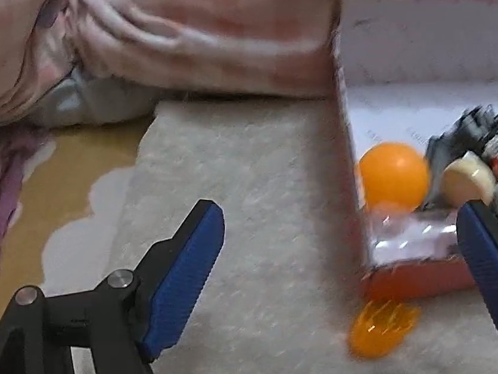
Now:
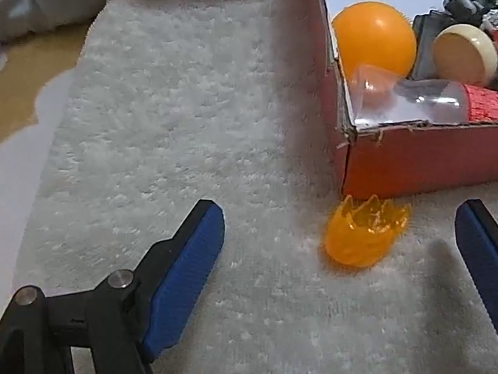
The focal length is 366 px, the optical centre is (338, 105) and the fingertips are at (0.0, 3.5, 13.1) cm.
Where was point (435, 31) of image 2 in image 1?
[445, 158]
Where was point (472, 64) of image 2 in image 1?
[473, 194]
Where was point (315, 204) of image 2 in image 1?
[344, 306]
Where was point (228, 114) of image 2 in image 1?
[270, 229]
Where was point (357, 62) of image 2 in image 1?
[378, 200]
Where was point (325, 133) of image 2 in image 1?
[352, 250]
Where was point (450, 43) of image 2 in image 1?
[455, 178]
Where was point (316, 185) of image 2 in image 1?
[345, 290]
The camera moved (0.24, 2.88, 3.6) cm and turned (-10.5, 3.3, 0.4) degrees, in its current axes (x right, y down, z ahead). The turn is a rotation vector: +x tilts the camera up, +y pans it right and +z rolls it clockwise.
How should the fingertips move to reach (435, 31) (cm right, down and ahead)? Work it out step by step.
In image 1: (445, 158)
Lens distortion: small
Without the rotation = (445, 158) rotated by (10.5, -3.3, -0.4) degrees = (422, 90)
Shift in y = 90 - 31 = 59 px
Pixels from centre = 90 - 105 = -15 px
Depth = (focal length · move down - pixels from centre · move ahead) / shift = (366 · 2.88 - (-15) · 3.6) / 59 = (1054.08 - (-54)) / 59 = 1108.08 / 59 = 18.8 cm
Right of the camera ≈ 5.2 cm
Down from the camera ≈ -3.9 cm
Offset = (right, down, depth) - fingertips = (5.2, -3.9, 18.8) - (0.0, 3.5, 13.1) = (5.2, -7.4, 5.7) cm
Between the fingers? no
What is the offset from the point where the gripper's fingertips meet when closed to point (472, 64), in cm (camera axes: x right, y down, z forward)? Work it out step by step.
In image 1: (473, 194)
Lens distortion: too large to triangulate
Depth ≈ 14.4 cm
Right of the camera ≈ 5.5 cm
Down from the camera ≈ -1.7 cm
Offset = (right, down, depth) - fingertips = (5.5, -1.7, 14.4) - (0.0, 3.5, 13.1) = (5.5, -5.2, 1.3) cm
Between the fingers? no
